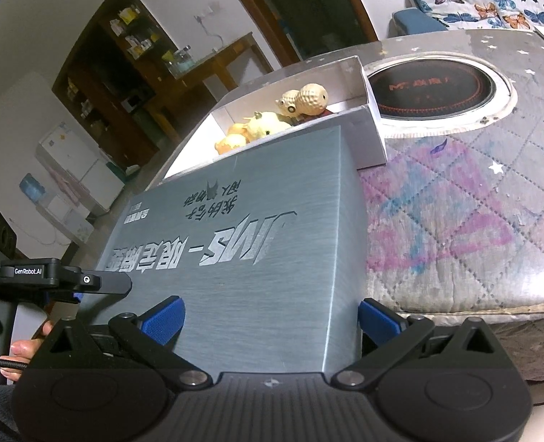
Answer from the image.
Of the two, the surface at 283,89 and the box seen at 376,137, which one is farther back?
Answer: the surface at 283,89
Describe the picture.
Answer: A gripper with blue pads is at a large grey box or lid with printed writing, in front of a white open box of small plush-looking items on a table with a quilted-pattern cover and a round dark disc set in a white ring.
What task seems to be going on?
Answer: Handling a grey box or lid
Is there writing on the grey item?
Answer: Yes, there is white and black writing on it.
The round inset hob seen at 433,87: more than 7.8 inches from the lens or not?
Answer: yes
